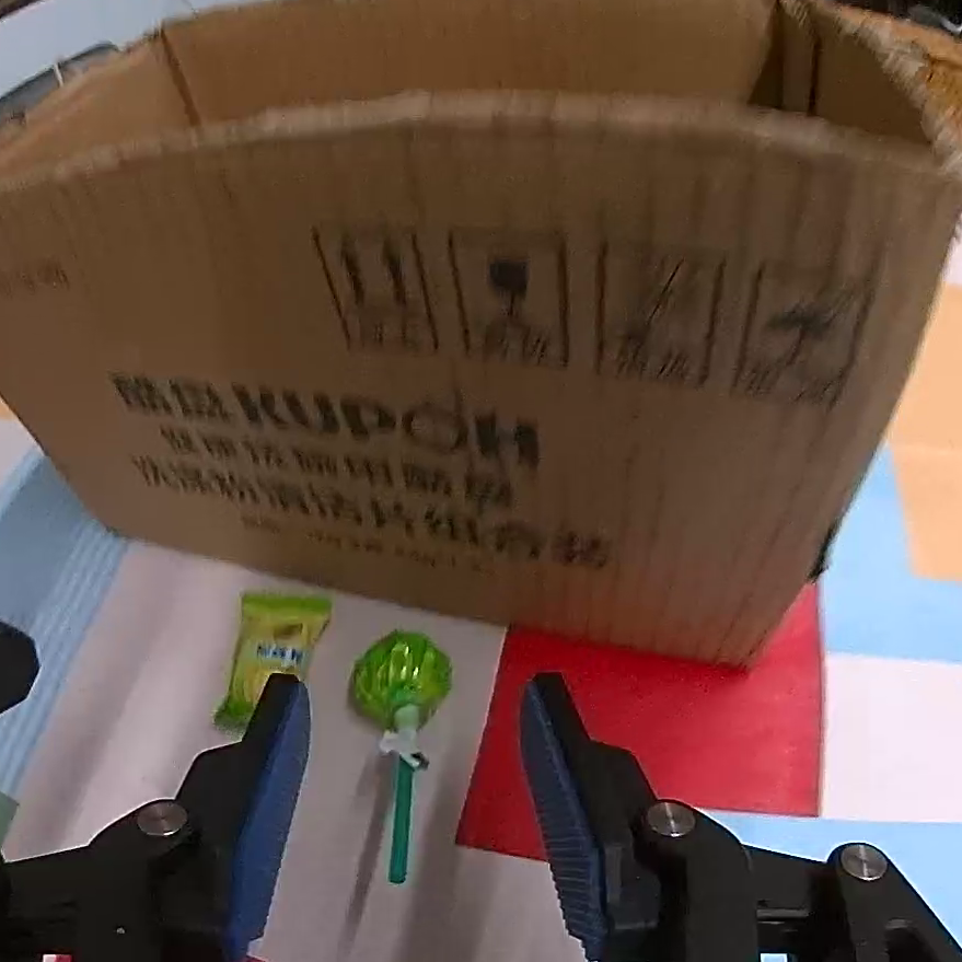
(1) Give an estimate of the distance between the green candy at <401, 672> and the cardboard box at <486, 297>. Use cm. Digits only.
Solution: 10.5
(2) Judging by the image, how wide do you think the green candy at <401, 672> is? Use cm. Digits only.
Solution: 2.4
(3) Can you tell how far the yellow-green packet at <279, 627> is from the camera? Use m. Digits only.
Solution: 0.198
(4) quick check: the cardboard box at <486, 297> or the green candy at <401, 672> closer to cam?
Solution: cardboard box
